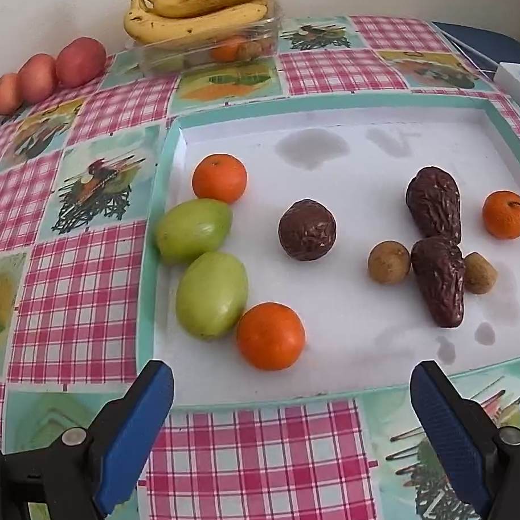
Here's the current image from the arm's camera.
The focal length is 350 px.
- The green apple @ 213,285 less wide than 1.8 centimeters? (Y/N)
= N
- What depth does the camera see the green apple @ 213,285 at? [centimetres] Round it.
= 18
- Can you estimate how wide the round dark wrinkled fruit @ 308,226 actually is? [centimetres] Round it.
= 4
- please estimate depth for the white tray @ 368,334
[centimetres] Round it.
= 20
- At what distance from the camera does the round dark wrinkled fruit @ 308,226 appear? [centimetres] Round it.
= 20
